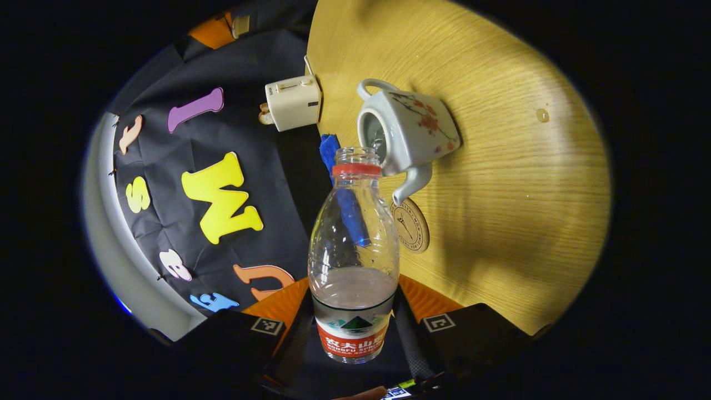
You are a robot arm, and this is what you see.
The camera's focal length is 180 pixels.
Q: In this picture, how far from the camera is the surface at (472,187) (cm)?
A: The camera is 12.6 cm from the surface at (472,187).
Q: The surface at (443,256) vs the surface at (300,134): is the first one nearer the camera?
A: yes
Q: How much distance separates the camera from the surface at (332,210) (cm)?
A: Roughly 9.8 cm.
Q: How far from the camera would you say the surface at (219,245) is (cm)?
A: Approximately 60.0 cm.
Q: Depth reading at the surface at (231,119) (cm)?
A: Looks like 50.3 cm.
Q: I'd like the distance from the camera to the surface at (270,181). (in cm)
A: It's 59.6 cm away.
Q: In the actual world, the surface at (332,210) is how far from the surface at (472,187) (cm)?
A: Best guess: 11.8 cm.
